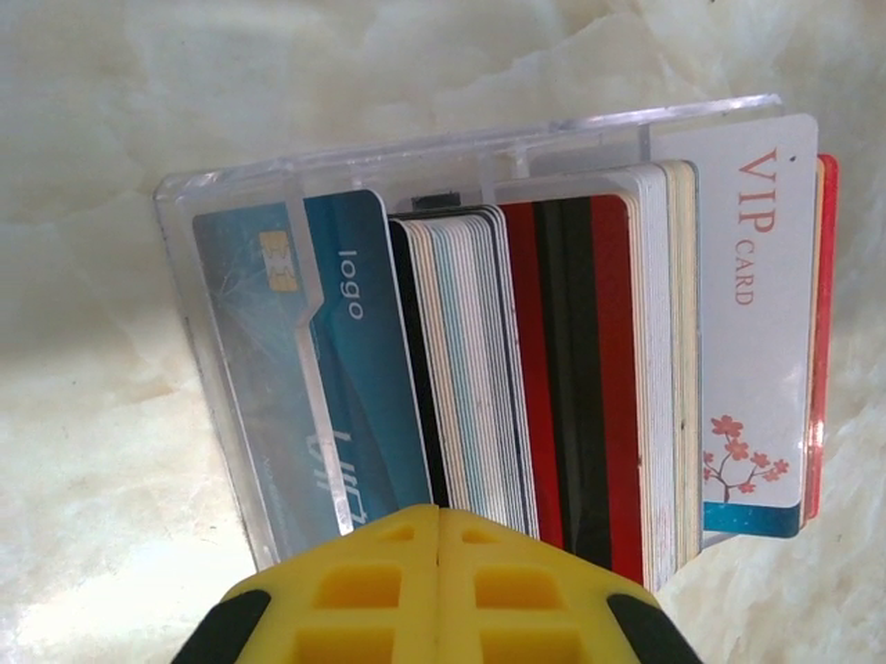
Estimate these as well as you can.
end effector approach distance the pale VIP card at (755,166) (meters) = 0.04
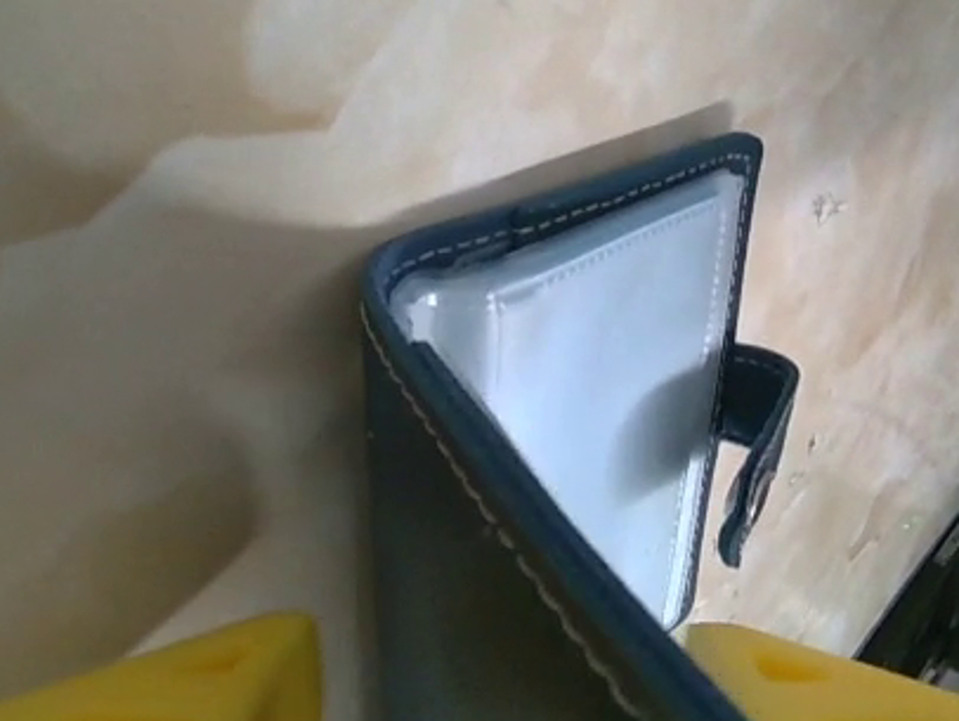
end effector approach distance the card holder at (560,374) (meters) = 0.04
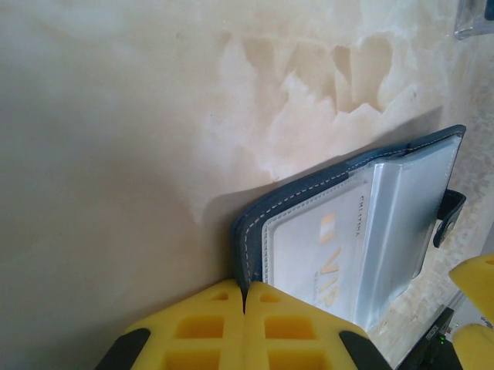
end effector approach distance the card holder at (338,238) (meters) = 0.03
